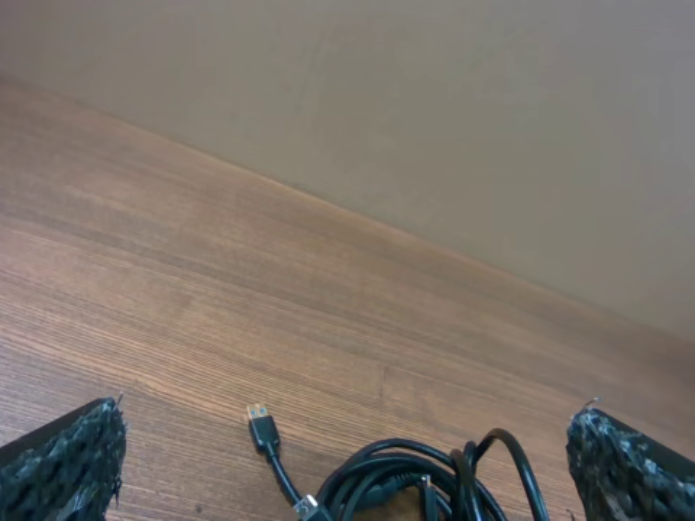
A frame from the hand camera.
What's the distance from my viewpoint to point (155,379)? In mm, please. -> Roughly 292 millimeters
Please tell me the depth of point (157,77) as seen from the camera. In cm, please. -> Roughly 56.7 centimeters
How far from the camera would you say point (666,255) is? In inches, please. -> Roughly 25.1 inches
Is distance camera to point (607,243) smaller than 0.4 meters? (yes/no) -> No
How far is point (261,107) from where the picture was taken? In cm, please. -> Roughly 57.6 centimeters
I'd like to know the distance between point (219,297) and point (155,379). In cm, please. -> Roughly 9.9 centimeters
